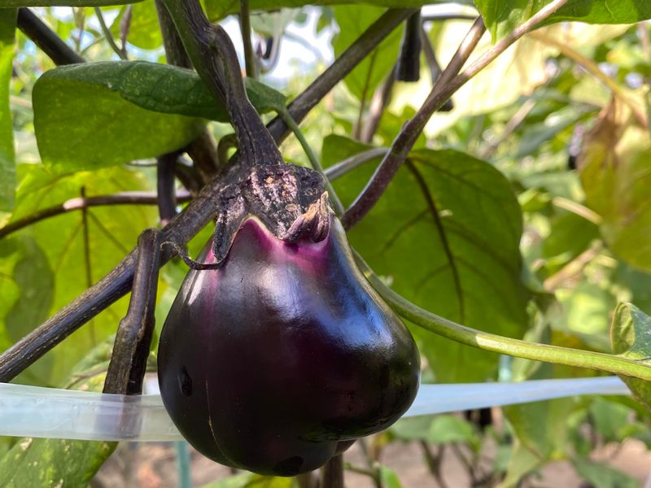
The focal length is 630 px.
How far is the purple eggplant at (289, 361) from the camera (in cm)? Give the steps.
Endpoints: (157, 353), (419, 353)
Real span ≈ 8.8 cm
Span in the image = 419 - 157 = 262 px
Depth = focal length · real span / span in the image = 630 · 8.8 / 262 = 21.2 cm
